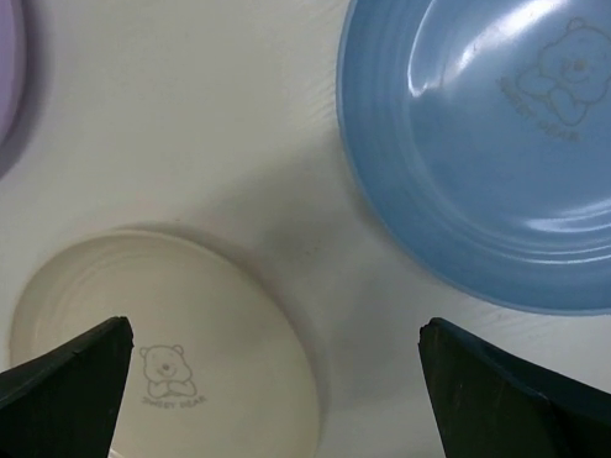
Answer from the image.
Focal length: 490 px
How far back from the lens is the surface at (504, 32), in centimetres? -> about 21.5 centimetres
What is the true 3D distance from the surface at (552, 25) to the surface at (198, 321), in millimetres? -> about 226 millimetres
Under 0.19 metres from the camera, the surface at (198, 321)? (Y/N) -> N
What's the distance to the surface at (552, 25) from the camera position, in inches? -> about 8.3 inches
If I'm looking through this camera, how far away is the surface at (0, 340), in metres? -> about 0.316 metres
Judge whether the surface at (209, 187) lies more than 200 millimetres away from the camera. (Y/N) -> Y
